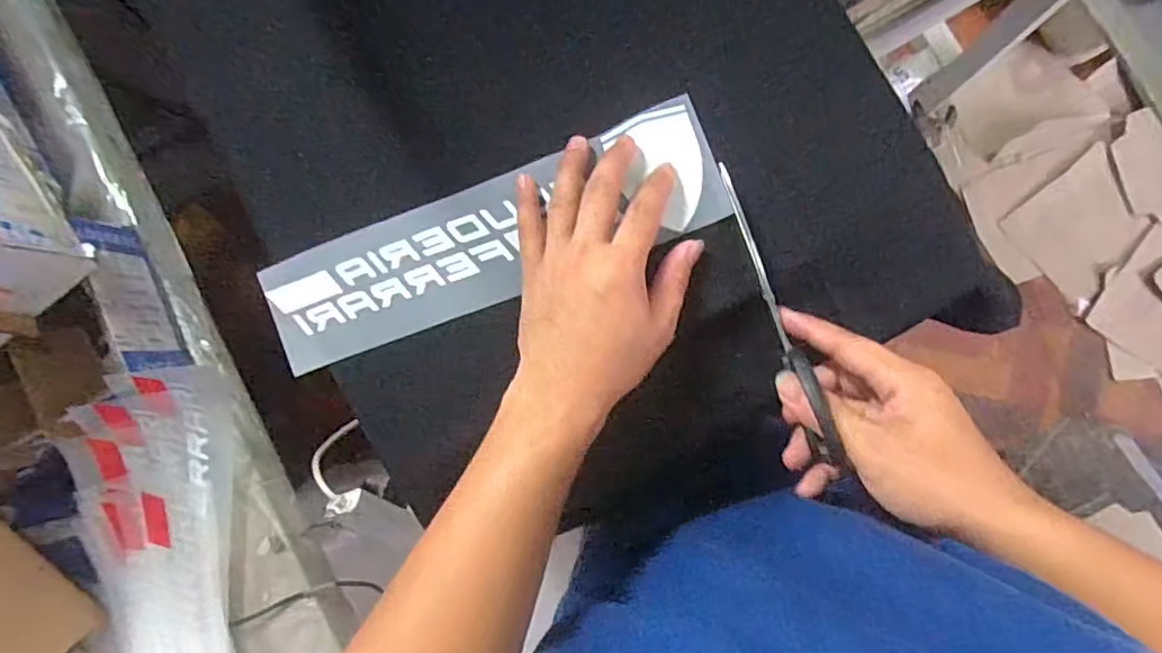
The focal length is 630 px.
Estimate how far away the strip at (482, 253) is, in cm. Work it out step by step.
Endpoints: (276, 330), (713, 154)
True size ≈ 30.8 cm
Apparent size = sqrt((713 - 276)^2 + (330 - 154)^2) = 471 px
Distance from the camera = focal length * true size / apparent size = 630 * 30.8 / 471 = 41.2 cm
